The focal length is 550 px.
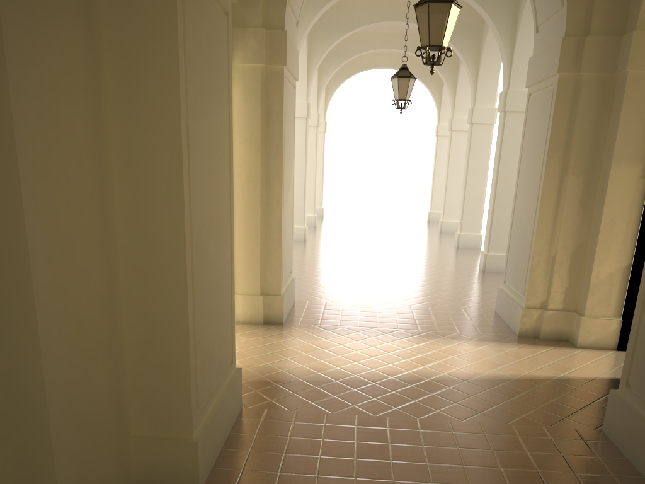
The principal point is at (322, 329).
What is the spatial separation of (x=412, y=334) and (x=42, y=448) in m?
5.88

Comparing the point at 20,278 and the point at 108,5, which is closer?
the point at 20,278

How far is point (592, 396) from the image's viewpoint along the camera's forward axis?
6080 millimetres

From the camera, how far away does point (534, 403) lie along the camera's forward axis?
231 inches

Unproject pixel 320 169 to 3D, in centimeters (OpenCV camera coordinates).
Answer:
(-10, -694, 2381)

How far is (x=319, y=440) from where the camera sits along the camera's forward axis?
4915 mm

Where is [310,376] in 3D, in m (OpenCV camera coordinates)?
(-0.14, 0.54, 6.35)

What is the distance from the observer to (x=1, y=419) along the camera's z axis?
2919 mm

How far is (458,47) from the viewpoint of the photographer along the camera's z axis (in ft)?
50.1

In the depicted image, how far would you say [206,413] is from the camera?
4.35m

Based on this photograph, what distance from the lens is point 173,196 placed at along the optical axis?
11.5ft

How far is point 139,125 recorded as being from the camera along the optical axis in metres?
3.40

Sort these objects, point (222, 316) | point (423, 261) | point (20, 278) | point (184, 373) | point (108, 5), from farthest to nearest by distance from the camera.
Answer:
1. point (423, 261)
2. point (222, 316)
3. point (184, 373)
4. point (108, 5)
5. point (20, 278)

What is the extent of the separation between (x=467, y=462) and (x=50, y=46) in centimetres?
406

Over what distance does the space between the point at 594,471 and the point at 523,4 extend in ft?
34.0

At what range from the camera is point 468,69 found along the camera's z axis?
50.5 feet

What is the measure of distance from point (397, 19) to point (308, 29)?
14.2 ft

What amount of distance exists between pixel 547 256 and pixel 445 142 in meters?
16.8

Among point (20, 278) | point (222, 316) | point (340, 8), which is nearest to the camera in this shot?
point (20, 278)

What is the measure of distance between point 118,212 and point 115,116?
0.58 m

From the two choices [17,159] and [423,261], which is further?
[423,261]

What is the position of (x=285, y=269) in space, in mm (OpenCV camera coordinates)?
(-583, -943, 8585)

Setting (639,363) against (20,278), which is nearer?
(20,278)
